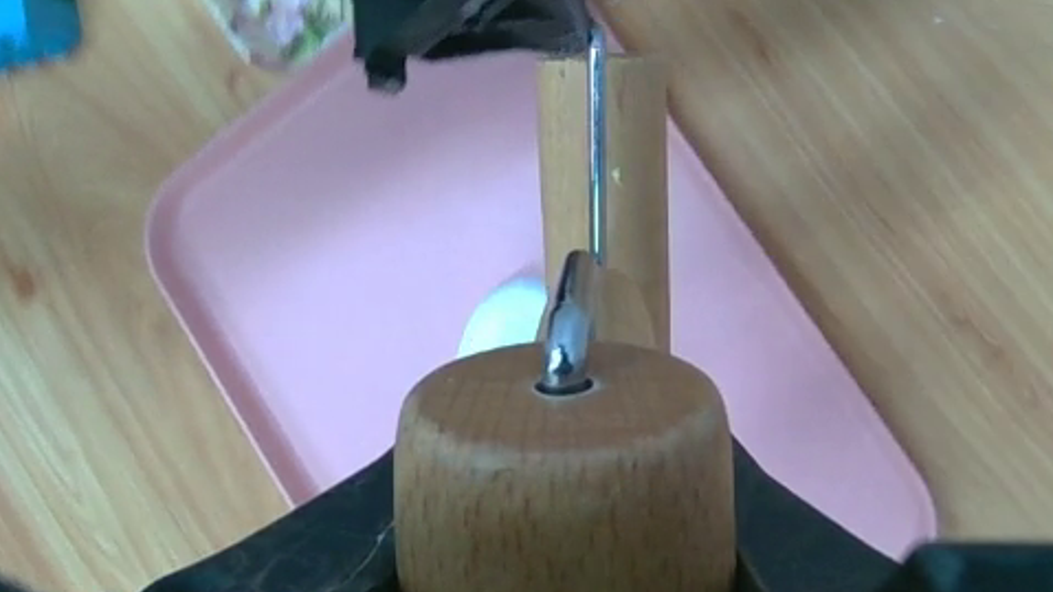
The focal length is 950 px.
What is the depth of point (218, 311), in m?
0.41
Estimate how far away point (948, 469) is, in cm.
35.4
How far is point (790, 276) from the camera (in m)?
0.37
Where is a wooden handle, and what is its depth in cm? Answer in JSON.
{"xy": [638, 73], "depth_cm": 20.5}
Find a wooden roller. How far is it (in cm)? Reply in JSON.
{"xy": [568, 551], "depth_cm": 7.7}
